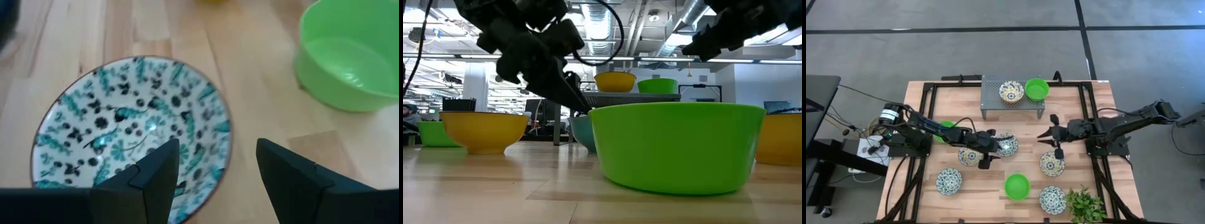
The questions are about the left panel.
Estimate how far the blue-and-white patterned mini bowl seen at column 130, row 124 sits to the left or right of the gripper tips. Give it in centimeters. left: 7.0 cm
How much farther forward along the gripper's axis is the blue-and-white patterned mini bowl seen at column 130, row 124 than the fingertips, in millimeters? about 60 mm
